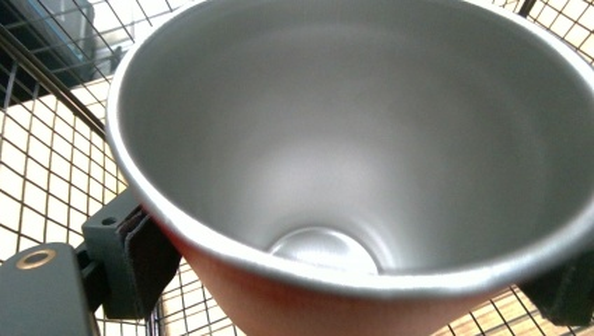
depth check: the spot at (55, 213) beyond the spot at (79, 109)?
yes
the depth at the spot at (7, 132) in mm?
~280 millimetres
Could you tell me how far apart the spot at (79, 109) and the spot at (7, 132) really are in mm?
~172 millimetres
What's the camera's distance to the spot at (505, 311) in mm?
~160 millimetres
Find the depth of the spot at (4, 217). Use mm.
~234 millimetres
